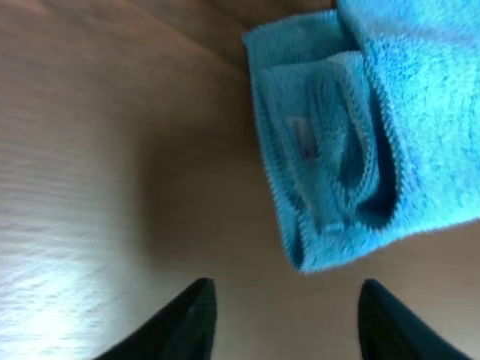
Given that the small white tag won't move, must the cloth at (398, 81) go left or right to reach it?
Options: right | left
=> left
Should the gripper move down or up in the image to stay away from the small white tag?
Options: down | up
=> down
